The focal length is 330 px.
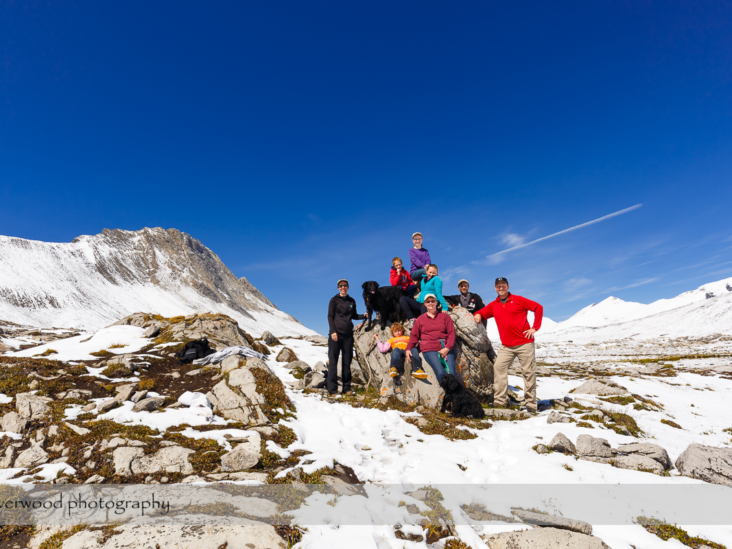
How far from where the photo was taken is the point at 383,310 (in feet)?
41.4

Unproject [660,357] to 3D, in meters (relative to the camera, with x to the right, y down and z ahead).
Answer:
(42.77, 12.15, 45.29)

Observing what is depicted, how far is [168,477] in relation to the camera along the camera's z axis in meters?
5.53

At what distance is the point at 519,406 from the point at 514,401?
1.30 metres

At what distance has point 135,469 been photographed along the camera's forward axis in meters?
5.66

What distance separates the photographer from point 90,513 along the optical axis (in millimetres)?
4502

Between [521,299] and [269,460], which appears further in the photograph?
[521,299]

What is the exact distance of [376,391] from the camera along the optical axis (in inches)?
466

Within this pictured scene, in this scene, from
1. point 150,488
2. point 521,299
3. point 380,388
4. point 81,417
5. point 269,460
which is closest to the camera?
point 150,488

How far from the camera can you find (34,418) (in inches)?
290

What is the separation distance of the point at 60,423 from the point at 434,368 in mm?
8794

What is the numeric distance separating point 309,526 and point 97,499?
3.14 m

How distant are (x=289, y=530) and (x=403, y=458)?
297cm

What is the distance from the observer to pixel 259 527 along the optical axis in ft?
13.2

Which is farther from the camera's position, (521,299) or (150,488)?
(521,299)

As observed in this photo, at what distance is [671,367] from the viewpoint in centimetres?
2828

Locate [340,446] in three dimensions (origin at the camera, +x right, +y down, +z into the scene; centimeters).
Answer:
(-52, 374, 708)

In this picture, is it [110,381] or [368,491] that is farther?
[110,381]

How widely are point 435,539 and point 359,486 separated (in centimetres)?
162

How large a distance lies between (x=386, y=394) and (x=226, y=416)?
4.72m

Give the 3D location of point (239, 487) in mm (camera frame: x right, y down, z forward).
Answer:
(-1897, 3262, 5061)

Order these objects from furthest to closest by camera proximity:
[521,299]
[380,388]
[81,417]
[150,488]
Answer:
[380,388]
[521,299]
[81,417]
[150,488]

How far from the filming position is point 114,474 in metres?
5.53
